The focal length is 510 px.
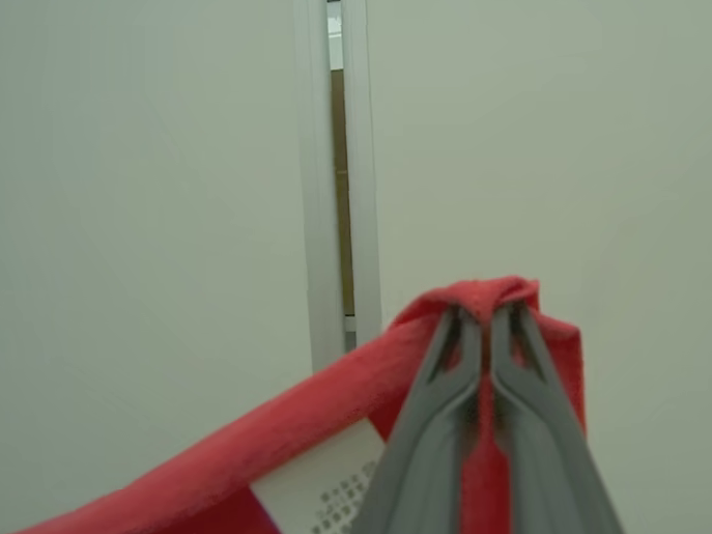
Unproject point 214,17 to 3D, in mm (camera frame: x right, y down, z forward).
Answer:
(-159, -287, 626)

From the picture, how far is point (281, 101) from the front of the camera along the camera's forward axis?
1.987 feet

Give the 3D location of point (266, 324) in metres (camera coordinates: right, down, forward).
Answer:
(-0.098, 0.065, 0.620)

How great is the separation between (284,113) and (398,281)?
229 millimetres

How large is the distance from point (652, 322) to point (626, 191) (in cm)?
14.6

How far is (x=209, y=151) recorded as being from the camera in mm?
633

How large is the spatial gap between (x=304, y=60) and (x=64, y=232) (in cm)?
35.6

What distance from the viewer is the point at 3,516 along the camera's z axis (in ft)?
2.38

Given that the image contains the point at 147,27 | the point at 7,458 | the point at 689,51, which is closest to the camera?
the point at 689,51

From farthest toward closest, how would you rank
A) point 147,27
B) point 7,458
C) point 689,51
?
1. point 7,458
2. point 147,27
3. point 689,51

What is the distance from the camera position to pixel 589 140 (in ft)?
1.69

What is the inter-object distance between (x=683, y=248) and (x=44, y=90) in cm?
76.9

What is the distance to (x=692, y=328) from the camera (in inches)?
19.24

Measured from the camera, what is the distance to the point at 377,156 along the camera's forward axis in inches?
23.07

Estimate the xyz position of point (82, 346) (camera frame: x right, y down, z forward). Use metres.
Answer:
(-0.321, 0.096, 0.689)

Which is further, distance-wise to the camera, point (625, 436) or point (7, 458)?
point (7, 458)

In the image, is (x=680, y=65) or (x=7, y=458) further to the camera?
(x=7, y=458)

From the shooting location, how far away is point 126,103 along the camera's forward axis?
2.169 ft

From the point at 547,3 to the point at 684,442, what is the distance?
504 mm

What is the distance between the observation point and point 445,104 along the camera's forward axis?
56.3 centimetres

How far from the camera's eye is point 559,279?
53.0cm

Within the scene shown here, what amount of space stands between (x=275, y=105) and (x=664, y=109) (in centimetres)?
43.2

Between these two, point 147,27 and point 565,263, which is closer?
point 565,263
